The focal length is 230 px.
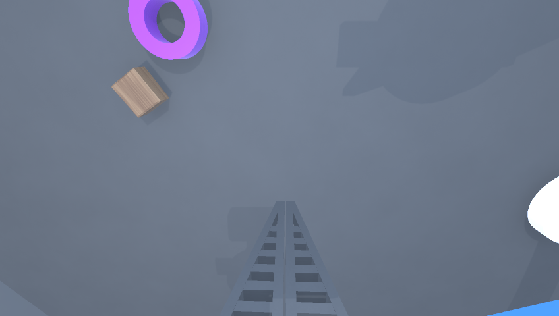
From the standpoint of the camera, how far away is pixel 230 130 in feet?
0.77

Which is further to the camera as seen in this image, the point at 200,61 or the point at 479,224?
the point at 479,224

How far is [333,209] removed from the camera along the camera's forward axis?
0.886ft

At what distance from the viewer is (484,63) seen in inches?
7.93

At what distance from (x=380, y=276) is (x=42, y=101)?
44.2 cm

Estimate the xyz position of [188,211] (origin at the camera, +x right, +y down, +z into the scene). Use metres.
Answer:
(-0.111, 0.066, 0.279)

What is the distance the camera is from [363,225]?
0.28 meters

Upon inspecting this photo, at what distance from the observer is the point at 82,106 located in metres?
0.23

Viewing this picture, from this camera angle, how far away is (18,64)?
21.5cm

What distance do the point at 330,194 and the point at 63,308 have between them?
462mm

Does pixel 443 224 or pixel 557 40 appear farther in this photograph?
pixel 443 224

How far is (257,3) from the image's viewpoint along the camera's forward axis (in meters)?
0.19

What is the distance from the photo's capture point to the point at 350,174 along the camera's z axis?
0.25 meters

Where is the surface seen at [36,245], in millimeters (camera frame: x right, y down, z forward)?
(-330, 120, 311)

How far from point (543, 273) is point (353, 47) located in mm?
391

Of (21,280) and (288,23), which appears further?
(21,280)

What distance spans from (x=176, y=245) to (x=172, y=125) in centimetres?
16.7
